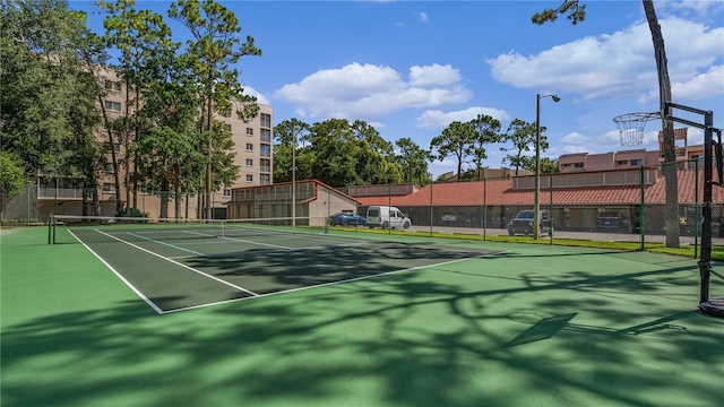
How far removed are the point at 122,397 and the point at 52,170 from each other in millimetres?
40561

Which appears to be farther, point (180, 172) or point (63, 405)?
point (180, 172)

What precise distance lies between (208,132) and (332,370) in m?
40.7

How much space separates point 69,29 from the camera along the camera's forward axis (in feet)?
118

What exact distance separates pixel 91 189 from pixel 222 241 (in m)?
28.7

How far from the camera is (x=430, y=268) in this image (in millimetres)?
10062

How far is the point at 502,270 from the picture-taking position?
976 centimetres

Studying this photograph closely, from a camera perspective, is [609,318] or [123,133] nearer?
[609,318]

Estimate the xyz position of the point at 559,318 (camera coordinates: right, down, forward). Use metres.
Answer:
(2.70, 1.57, 5.55)

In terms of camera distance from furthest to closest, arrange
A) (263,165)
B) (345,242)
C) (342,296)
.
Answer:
(263,165) → (345,242) → (342,296)

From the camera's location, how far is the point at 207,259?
38.4 ft

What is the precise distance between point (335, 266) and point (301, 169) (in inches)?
2237

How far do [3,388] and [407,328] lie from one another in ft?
12.9

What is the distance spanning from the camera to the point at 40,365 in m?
3.88

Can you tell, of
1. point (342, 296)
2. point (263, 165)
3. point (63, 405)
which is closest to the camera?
point (63, 405)

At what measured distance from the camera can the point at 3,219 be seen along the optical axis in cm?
3177

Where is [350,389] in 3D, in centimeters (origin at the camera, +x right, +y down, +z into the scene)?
(-10, 156, 339)

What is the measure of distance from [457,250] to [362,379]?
11716mm

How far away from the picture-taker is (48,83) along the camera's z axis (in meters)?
33.5

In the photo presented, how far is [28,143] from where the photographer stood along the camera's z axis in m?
33.3

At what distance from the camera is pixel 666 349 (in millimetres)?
4348

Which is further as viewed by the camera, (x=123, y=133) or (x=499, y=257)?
(x=123, y=133)

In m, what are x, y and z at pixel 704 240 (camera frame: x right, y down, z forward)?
(4.96, 0.53, 5.88)
